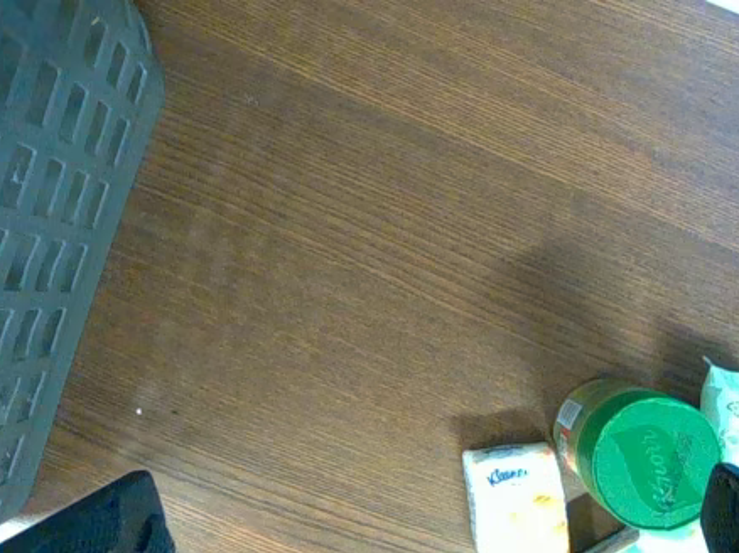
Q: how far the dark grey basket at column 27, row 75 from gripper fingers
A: 23.9 centimeters
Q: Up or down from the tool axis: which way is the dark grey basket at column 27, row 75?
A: up
